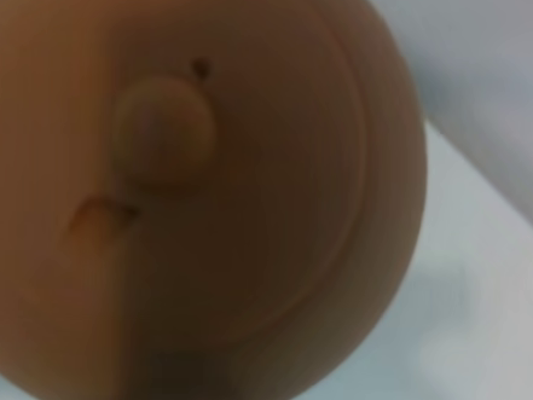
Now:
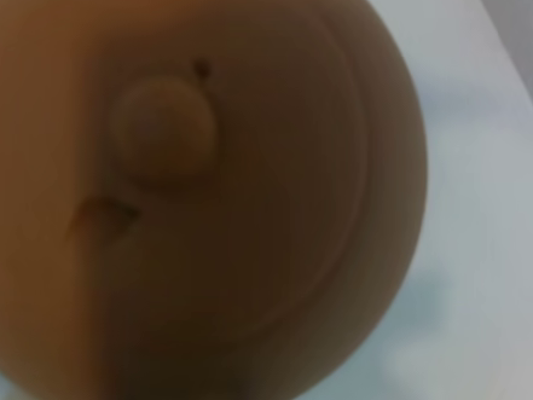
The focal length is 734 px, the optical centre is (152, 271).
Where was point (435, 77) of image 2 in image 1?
out of view
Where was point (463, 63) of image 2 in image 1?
out of view
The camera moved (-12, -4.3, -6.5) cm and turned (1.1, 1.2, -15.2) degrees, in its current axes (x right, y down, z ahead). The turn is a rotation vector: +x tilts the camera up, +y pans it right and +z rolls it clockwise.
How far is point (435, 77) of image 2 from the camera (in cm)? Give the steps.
Match in image 1: out of view, so can't triangulate
Estimated depth ≈ 32.9 cm
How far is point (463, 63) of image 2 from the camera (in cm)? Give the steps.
Match in image 1: out of view, so can't triangulate
Estimated depth ≈ 33.3 cm
